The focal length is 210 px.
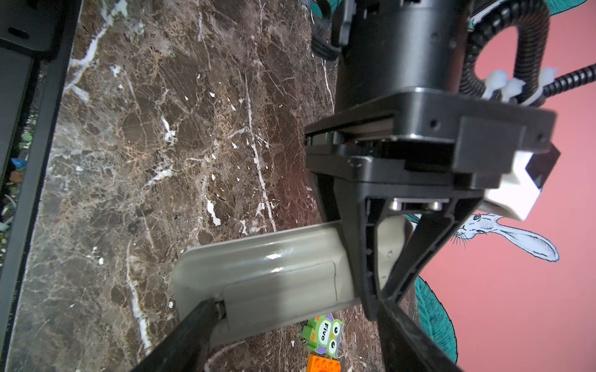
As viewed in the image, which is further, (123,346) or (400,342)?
(123,346)

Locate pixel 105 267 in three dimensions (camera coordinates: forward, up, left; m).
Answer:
(0.183, -0.061, 0.167)

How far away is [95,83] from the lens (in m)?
0.203

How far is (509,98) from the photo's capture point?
4.72 inches

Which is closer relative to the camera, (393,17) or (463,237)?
(393,17)

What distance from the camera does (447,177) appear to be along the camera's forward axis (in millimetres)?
87

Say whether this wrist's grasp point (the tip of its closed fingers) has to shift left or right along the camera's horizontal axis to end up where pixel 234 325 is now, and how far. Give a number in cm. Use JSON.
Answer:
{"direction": "left", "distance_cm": 2.7}

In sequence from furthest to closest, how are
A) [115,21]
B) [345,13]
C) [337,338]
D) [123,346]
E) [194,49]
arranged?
1. [337,338]
2. [194,49]
3. [115,21]
4. [123,346]
5. [345,13]

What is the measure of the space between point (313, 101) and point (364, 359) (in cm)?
47.7

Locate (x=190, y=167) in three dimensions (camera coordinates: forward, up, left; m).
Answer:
(0.246, 0.027, 0.124)

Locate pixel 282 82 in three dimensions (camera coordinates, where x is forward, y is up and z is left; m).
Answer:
(0.384, 0.190, 0.024)

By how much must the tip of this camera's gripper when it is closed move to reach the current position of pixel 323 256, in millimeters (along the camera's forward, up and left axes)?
(11, 20, -15)

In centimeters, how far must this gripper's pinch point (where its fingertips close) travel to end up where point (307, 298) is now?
1.3

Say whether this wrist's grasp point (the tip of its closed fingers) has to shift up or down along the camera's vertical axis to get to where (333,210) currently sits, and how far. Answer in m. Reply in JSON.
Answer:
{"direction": "up", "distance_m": 0.040}

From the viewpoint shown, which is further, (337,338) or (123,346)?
(337,338)

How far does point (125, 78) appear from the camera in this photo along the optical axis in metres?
0.221

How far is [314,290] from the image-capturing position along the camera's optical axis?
0.105 m

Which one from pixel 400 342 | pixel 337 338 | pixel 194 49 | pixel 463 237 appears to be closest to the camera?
pixel 400 342

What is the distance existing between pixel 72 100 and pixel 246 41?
0.826ft

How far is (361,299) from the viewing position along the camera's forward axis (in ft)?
0.366

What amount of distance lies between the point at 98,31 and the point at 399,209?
0.318 meters

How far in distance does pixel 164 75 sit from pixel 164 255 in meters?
0.194

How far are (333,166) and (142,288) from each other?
0.701 ft

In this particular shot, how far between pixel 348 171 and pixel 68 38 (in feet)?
0.949

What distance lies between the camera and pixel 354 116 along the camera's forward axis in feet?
0.270

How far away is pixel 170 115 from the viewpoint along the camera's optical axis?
24.3cm

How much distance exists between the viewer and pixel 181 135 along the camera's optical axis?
0.247 m
